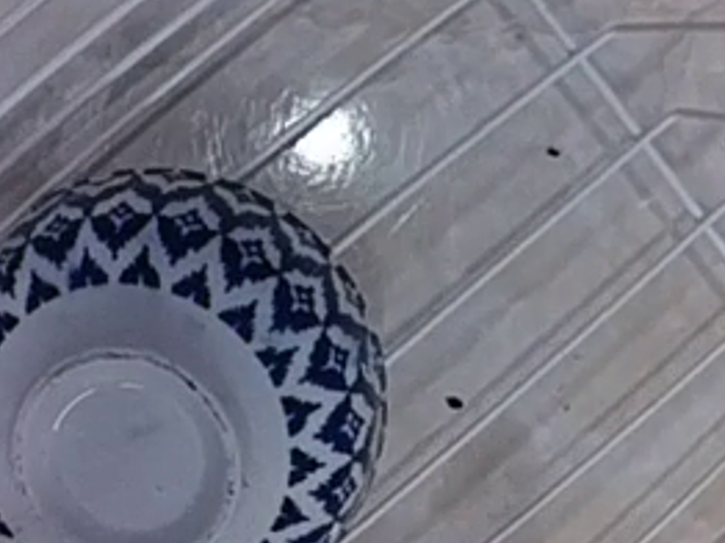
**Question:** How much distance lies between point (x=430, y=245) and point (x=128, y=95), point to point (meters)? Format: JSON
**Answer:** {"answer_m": 0.096}

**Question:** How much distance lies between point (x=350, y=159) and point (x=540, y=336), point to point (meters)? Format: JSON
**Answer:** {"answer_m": 0.076}

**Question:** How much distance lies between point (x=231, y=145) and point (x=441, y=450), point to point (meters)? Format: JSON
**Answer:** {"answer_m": 0.106}

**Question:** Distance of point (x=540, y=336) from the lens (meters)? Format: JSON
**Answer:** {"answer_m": 0.283}

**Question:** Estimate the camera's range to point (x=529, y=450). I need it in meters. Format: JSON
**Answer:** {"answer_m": 0.285}

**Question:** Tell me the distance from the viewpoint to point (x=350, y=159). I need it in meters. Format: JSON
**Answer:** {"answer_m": 0.275}

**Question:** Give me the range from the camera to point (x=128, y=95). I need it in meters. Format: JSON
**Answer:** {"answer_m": 0.269}

